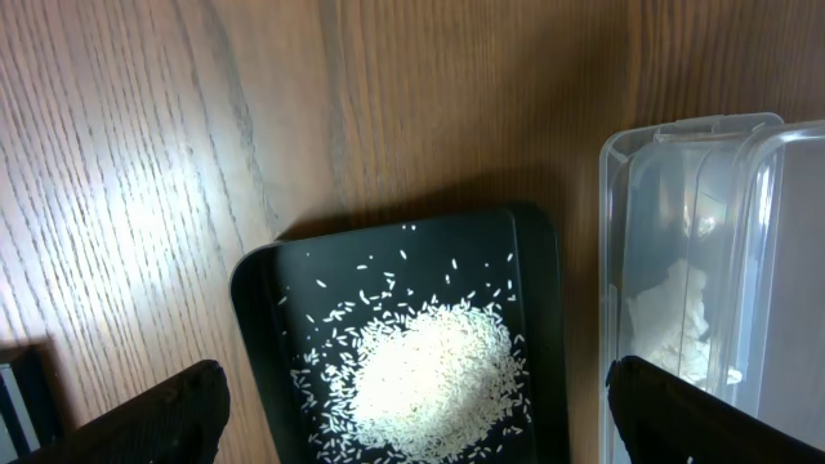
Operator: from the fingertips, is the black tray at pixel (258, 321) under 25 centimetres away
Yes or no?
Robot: Yes
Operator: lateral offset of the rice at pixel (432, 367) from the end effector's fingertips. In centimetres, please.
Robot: That's 1.2 centimetres right.
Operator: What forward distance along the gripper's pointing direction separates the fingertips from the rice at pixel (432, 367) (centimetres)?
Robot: Roughly 15.4 centimetres.
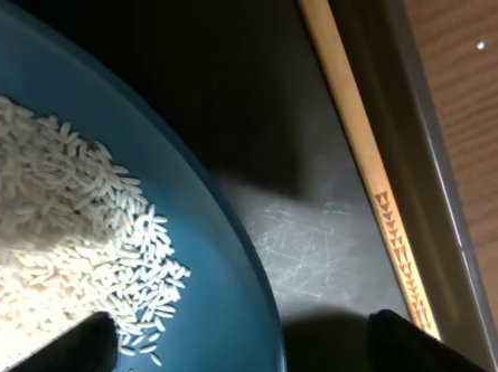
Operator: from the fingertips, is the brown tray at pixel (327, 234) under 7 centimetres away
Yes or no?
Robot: Yes
